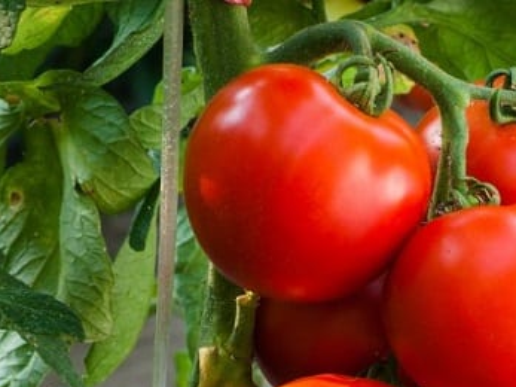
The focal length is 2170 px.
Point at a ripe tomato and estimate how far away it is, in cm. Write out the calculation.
Location: (301, 185)
Opposite edges: (191, 134), (408, 232)
Apparent size = √((408 - 191)² + (232 - 134)²) = 238 px
Physical size ≈ 7.0 cm
Depth = focal length × physical size / apparent size = 2170 × 7.0 / 238 = 63.8 cm
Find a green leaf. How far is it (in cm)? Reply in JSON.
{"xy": [125, 307], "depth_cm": 79.5}
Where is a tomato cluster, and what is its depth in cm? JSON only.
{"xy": [412, 320], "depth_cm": 63.8}
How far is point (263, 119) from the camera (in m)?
0.63
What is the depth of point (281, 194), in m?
0.63
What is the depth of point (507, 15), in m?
0.75
